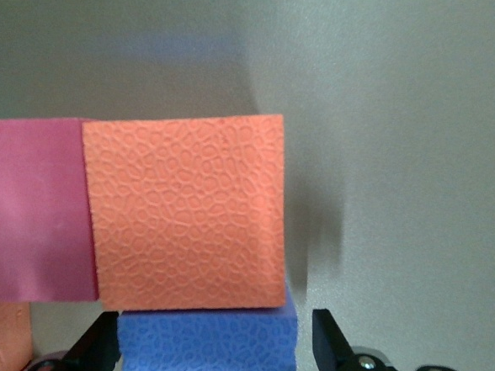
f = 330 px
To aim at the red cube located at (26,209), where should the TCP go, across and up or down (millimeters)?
56 mm left / 62 mm up
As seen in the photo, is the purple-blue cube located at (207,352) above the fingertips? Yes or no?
no
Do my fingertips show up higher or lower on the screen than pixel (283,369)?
higher
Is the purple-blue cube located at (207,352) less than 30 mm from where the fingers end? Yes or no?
no
